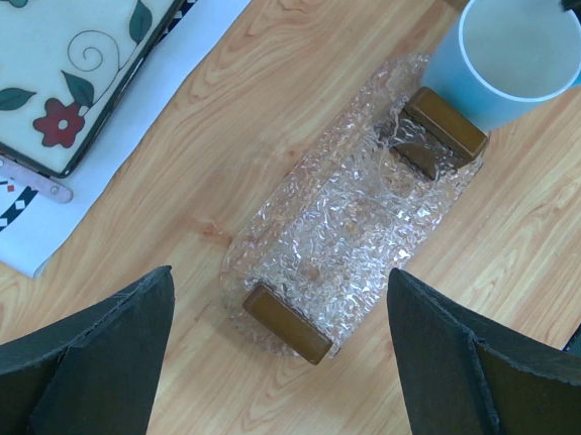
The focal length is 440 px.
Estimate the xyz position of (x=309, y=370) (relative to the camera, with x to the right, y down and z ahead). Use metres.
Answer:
(0.015, 0.122, 0.343)

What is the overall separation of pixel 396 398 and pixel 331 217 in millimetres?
166

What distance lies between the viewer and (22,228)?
331 millimetres

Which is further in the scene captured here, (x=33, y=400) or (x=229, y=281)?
(x=229, y=281)

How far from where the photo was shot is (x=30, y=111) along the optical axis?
13.07 inches

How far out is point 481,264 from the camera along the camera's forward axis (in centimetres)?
36.8

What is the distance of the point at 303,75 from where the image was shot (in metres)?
0.374

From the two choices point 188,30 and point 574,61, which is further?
point 188,30

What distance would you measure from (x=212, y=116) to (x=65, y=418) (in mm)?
313

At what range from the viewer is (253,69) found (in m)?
0.371

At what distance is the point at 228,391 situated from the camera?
13.19 inches

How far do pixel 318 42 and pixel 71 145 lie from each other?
0.219 meters

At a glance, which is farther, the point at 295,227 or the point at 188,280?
the point at 188,280

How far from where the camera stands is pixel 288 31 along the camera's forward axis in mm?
378

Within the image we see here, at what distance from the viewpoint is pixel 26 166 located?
324 millimetres

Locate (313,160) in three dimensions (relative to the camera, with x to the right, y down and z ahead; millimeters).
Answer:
(19, -46, 359)

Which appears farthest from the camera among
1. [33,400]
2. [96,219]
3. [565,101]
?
[565,101]

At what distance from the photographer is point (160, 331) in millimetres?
130

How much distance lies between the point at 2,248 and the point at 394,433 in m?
0.337

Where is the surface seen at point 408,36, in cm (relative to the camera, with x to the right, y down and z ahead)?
(10.4, -15.9, 38.8)

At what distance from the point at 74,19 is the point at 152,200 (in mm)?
158

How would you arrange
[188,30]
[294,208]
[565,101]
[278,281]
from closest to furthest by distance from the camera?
[278,281], [294,208], [188,30], [565,101]

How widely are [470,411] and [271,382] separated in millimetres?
276
